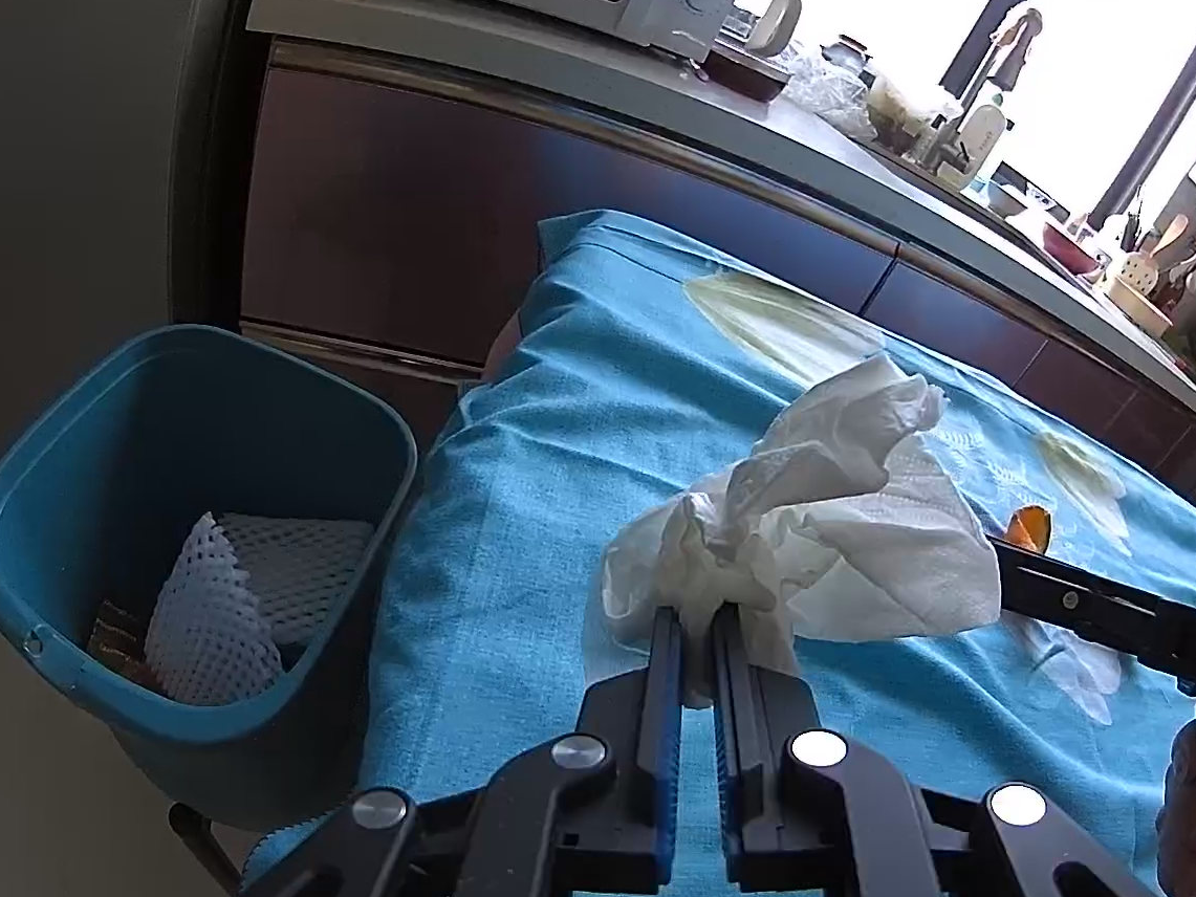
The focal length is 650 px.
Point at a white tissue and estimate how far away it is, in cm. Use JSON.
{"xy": [838, 533], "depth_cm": 12.0}
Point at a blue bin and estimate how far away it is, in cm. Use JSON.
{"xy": [197, 420], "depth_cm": 28.2}
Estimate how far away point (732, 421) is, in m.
0.319
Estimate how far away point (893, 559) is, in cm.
12.2
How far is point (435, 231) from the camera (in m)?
0.590
